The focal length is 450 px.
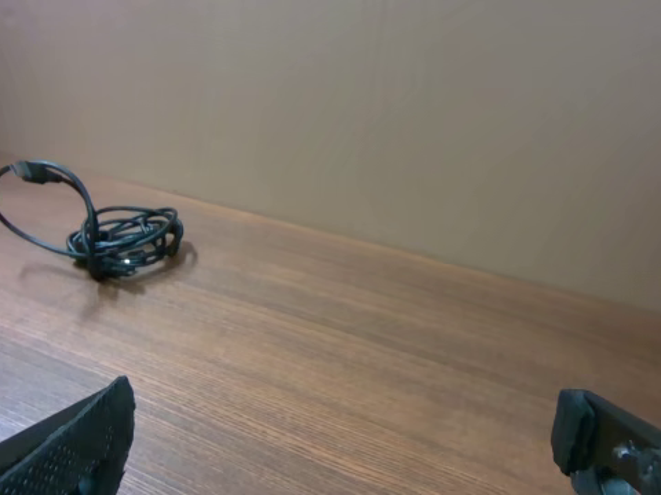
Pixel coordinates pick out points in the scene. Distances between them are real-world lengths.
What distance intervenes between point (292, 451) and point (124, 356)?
173 mm

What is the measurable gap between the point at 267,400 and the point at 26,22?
0.787m

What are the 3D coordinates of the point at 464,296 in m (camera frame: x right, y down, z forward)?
(0.164, 0.060, 0.537)

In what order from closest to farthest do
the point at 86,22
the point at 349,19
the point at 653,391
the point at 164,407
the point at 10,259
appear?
the point at 164,407 → the point at 653,391 → the point at 10,259 → the point at 349,19 → the point at 86,22

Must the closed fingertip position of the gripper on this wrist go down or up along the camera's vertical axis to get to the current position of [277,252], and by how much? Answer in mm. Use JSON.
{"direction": "up", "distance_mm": 28}

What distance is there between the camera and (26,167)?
43.9cm

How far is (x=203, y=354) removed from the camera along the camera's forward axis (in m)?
0.398

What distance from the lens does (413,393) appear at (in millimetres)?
375

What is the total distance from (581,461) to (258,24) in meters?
0.650

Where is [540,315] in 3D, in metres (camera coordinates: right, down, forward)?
(0.247, 0.080, 0.512)

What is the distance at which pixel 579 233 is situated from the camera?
554 mm

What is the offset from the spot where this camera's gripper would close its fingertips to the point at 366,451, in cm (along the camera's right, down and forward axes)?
(2.2, 11.1, 22.3)

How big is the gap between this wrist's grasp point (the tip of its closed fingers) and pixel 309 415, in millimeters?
267

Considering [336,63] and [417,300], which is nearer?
[417,300]

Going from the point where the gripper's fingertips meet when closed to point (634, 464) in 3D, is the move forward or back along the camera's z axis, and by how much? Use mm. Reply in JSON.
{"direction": "back", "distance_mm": 24}

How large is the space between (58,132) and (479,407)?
2.747ft

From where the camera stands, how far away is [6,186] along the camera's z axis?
0.720 meters

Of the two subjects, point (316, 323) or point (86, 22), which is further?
point (86, 22)

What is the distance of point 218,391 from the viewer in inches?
14.17

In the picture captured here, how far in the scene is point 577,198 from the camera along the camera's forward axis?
1.772ft

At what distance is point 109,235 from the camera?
21.02 inches

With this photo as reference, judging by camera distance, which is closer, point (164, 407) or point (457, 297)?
point (164, 407)

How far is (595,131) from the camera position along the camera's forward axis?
1.663ft

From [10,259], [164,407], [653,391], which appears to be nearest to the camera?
[164,407]

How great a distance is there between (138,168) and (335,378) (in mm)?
577

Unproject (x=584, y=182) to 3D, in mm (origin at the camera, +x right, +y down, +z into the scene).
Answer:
(312, -80, 530)

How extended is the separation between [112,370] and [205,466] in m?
0.128
